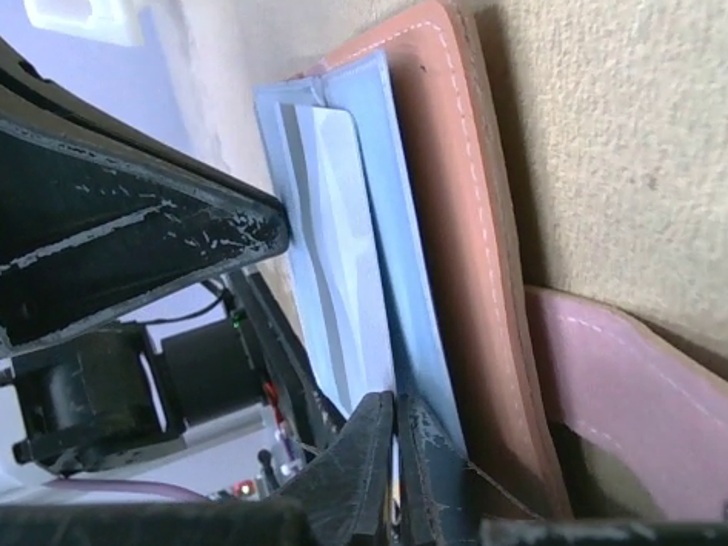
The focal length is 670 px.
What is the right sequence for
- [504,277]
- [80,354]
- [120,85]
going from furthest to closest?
[120,85] → [80,354] → [504,277]

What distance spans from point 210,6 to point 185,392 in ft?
0.781

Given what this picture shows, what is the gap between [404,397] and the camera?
0.446 ft

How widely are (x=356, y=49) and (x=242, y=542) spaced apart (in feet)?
0.333

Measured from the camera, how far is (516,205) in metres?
0.096

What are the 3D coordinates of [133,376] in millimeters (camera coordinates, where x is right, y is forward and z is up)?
(-140, 415, -63)

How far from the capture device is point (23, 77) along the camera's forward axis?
0.182 metres

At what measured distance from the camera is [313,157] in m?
0.153

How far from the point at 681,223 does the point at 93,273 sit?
0.162 meters

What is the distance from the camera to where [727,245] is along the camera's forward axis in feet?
0.198

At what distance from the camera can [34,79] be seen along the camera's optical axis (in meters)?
0.185

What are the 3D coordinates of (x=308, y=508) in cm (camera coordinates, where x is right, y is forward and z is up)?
(-0.7, 8.0, -2.8)

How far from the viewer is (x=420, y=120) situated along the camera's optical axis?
0.331ft

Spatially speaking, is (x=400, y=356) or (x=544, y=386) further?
(x=400, y=356)

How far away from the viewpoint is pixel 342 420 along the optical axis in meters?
0.303

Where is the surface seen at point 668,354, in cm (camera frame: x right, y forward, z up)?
(3.2, 6.9, -0.9)

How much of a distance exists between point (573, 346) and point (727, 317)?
0.085 ft

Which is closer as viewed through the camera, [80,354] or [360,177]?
[360,177]

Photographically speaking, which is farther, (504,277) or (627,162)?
(504,277)

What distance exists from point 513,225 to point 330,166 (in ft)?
0.188

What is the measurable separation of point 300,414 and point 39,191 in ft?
0.766

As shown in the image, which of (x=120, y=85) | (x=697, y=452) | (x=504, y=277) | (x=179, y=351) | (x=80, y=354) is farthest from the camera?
(x=120, y=85)

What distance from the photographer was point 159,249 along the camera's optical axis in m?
0.189
